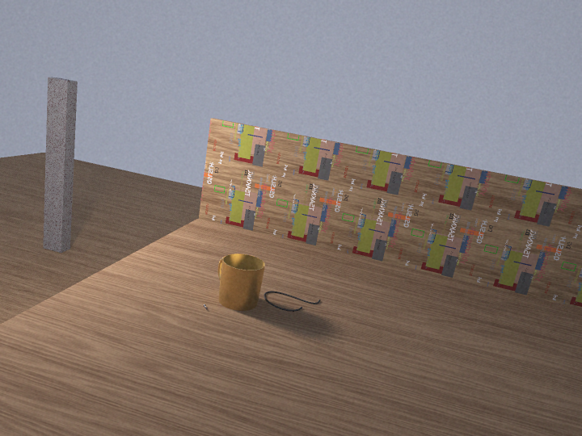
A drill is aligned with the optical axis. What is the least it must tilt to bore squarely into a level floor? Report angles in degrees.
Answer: 75
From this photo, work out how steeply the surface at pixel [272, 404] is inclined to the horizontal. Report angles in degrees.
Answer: 0
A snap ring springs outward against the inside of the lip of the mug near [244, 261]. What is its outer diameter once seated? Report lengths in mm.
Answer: 96
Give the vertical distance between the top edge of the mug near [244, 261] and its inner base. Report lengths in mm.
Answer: 99
